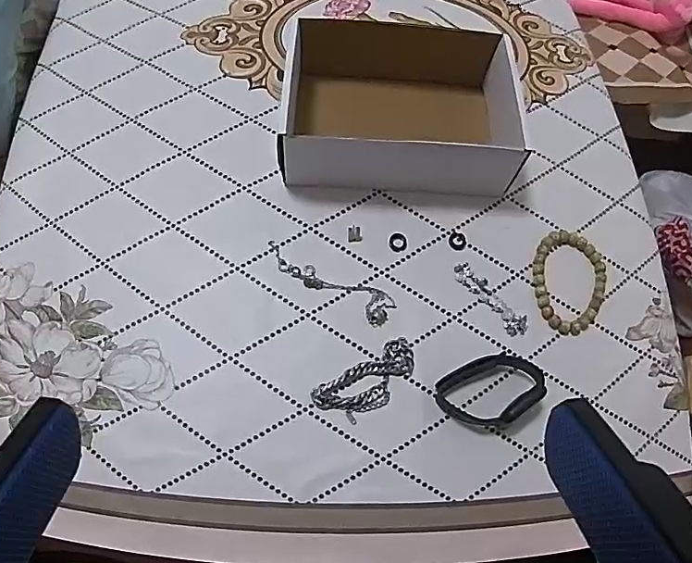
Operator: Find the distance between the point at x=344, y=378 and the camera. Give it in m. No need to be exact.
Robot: ~0.38 meters
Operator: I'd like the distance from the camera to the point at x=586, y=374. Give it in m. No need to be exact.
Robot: ~0.40 meters
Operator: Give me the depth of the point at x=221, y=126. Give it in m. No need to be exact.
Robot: ~0.46 meters
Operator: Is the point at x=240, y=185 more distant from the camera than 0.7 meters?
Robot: no
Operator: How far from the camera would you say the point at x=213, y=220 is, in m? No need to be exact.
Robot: ~0.43 meters
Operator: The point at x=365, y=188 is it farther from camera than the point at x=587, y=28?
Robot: no
